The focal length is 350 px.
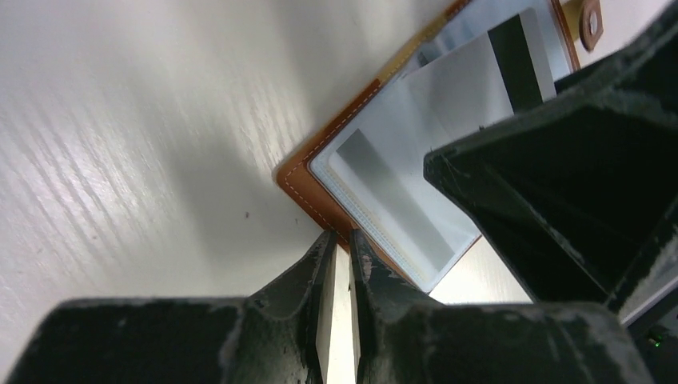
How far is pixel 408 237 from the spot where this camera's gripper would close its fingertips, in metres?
0.032

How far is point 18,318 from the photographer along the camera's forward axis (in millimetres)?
109

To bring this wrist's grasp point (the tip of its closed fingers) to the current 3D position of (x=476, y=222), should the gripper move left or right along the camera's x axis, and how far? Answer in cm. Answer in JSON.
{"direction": "right", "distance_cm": 4.8}

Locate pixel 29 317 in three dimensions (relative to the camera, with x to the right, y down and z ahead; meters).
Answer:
(-0.101, 0.040, 0.110)

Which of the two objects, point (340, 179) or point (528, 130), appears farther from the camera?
point (340, 179)

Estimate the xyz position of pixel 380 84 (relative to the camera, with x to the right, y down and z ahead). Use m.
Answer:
(0.014, -0.043, 0.136)

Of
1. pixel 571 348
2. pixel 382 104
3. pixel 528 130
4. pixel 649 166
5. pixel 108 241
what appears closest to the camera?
pixel 571 348

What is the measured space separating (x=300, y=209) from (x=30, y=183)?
0.085 meters

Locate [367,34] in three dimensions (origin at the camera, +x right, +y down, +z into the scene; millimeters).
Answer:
(9, -62, 134)

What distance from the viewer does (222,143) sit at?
0.122m

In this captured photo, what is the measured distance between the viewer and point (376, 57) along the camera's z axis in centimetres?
13.8

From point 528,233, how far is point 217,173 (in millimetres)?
104

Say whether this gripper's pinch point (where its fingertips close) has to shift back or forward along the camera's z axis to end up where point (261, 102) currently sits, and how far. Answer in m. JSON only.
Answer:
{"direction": "back", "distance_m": 0.025}

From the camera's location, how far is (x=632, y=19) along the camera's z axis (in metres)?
0.197

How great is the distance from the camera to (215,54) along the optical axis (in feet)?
0.376

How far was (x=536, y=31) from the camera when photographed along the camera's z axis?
142 mm

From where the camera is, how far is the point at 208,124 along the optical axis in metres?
0.119

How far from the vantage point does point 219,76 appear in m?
0.117

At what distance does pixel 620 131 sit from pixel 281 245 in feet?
0.372

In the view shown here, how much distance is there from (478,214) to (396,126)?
0.157ft

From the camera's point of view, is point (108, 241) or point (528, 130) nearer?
point (528, 130)

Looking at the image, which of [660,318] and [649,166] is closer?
[649,166]

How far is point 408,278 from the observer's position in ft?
0.531

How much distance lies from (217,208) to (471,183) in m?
0.091

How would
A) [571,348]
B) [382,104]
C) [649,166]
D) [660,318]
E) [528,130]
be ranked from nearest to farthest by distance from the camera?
[571,348]
[649,166]
[528,130]
[382,104]
[660,318]

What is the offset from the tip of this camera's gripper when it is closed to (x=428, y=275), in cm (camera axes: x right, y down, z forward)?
(4.3, 2.2, 1.9)
